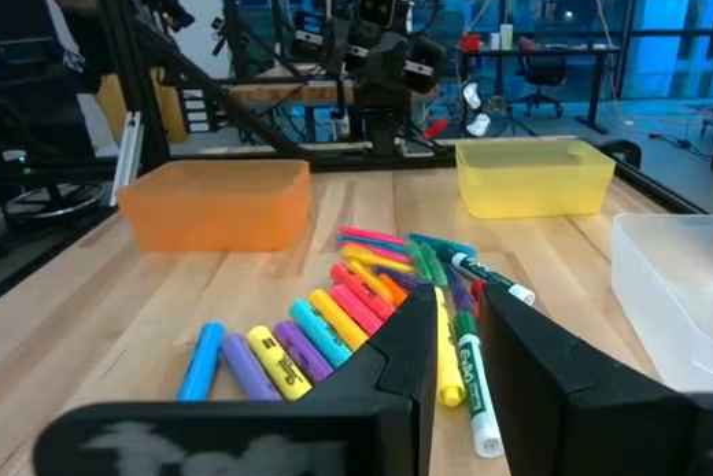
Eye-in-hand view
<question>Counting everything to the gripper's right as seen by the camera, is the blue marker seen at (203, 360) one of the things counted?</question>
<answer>No</answer>
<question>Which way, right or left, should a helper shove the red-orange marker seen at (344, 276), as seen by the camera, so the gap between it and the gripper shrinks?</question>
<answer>Right</answer>
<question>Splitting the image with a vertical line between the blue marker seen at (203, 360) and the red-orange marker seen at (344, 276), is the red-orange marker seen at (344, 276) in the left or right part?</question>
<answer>Right</answer>
